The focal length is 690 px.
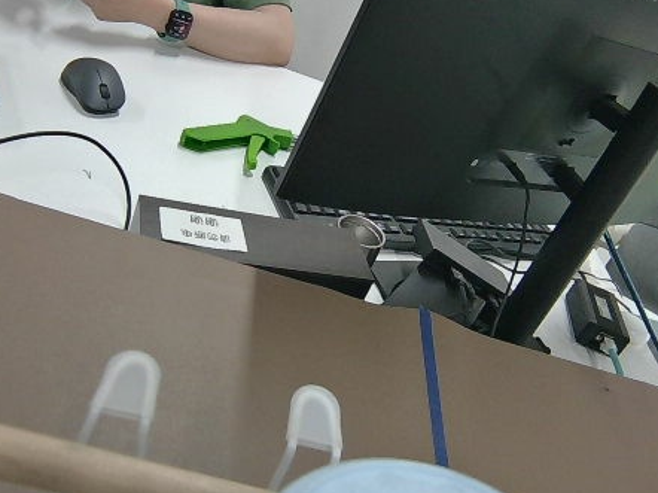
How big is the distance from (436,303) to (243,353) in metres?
0.300

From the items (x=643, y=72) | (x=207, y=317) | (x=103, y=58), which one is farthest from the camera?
(x=103, y=58)

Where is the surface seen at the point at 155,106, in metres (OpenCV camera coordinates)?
(-0.233, -0.188, 0.912)

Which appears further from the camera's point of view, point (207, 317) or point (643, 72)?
point (643, 72)

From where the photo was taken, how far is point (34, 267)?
476 millimetres

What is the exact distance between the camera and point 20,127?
766 mm

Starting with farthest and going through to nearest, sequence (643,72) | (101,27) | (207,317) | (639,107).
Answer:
(101,27), (643,72), (639,107), (207,317)

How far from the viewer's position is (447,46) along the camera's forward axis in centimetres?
53.1

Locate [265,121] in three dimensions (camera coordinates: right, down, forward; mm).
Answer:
(-93, -183, 998)

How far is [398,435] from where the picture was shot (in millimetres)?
483

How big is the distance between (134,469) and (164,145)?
2.279 ft

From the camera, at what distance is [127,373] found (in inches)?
9.37

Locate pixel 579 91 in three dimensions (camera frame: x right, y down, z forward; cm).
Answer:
(22.7, -14.0, 61.6)

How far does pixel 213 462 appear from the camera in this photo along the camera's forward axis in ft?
1.353

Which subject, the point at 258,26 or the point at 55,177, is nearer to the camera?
the point at 55,177

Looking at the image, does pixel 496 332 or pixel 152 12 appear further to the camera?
pixel 152 12

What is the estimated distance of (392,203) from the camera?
2.116ft

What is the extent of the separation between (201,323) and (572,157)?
1.352 feet

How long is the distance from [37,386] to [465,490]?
12.50 inches

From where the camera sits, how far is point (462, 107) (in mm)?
584

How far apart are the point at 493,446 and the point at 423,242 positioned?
12.08 inches

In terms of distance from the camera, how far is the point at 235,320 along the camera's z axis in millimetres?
510

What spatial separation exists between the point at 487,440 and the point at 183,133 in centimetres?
53.6
